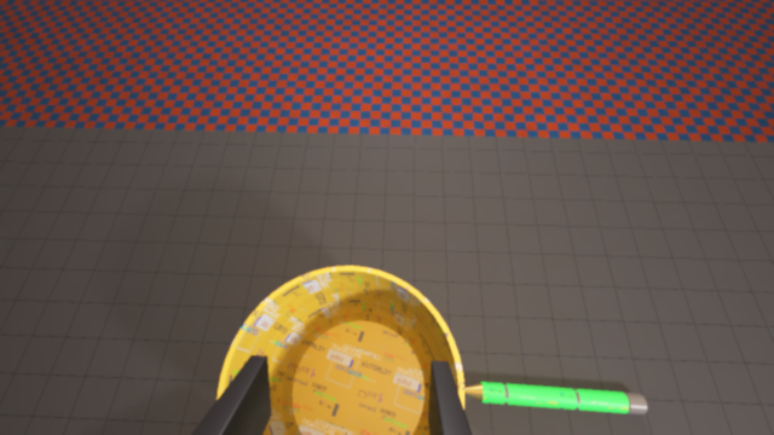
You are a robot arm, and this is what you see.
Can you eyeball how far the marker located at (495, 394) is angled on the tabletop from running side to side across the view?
4°.

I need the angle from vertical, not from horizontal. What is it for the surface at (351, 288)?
3°.

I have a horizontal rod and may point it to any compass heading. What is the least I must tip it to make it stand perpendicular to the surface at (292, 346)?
8°.

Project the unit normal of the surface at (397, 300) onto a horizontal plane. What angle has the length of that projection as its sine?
87°.

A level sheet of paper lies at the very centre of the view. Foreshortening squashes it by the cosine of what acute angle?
27°.

